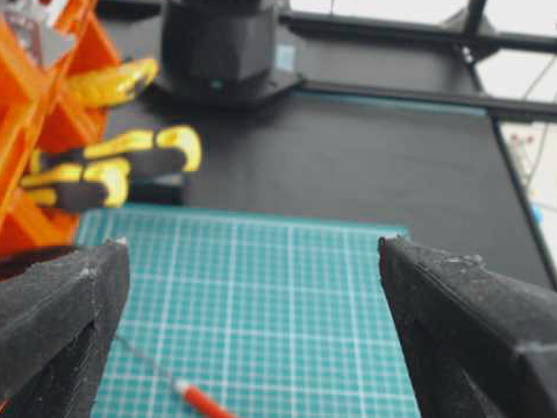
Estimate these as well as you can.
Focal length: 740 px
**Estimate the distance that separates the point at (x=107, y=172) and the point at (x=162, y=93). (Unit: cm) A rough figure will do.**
40 cm

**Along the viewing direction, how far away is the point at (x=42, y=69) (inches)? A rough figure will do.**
14 in

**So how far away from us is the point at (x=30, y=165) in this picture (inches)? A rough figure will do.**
17 in

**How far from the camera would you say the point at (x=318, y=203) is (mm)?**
687 mm

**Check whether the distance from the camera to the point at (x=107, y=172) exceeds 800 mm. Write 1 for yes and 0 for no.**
0

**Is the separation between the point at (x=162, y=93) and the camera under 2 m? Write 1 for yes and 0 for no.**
1

